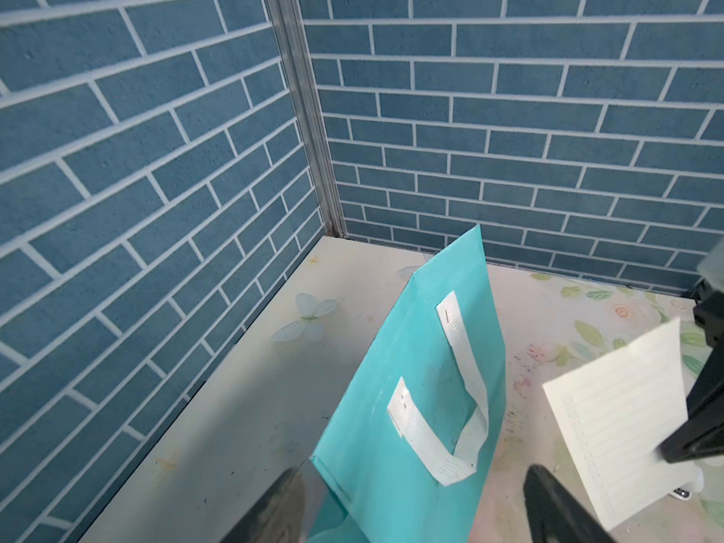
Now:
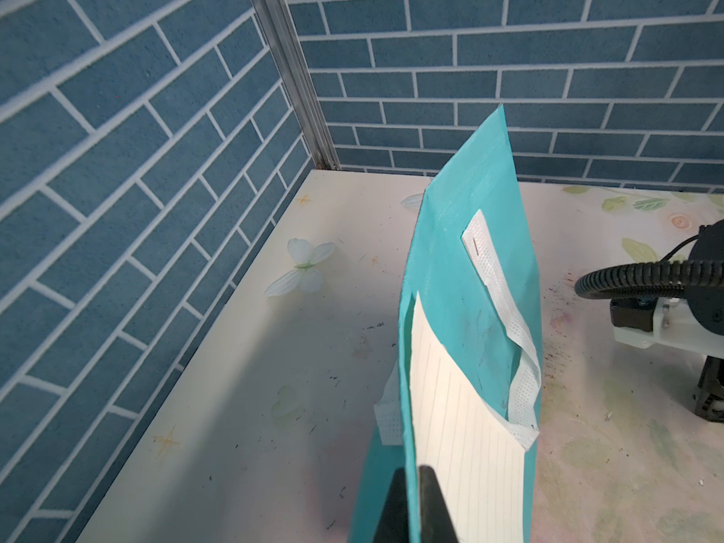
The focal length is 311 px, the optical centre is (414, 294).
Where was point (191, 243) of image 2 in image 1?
[218, 290]
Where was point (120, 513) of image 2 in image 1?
[116, 529]
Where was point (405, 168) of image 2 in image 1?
[402, 242]
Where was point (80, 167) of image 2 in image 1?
[153, 227]
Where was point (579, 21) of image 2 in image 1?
[541, 158]
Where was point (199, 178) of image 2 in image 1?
[234, 239]
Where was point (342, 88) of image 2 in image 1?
[357, 177]
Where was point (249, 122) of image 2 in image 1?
[279, 197]
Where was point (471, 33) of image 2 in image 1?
[461, 154]
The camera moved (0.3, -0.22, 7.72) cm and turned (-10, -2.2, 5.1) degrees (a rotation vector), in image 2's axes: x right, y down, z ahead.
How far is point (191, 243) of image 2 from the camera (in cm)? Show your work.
Same point in image 1: (218, 290)
Lens distortion: small
With the camera's turn undone = (218, 290) rotated by (10, 2.2, -5.1) degrees = (230, 253)
Disparity in x = 230 - 191 = 39 px
Pixels from centre = 230 - 414 = -184 px
Depth = (focal length * move right - pixels from centre * move ahead) / disparity = (311 * 0.3 - (-184) * 7.72) / 39 = (93.3 - (-1420.48)) / 39 = 1513.78 / 39 = 38.8 cm
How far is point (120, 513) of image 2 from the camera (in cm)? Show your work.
Same point in image 1: (116, 529)
Lens distortion: small, but non-square pixels can throw off triangulation
Depth ≈ 31.0 cm
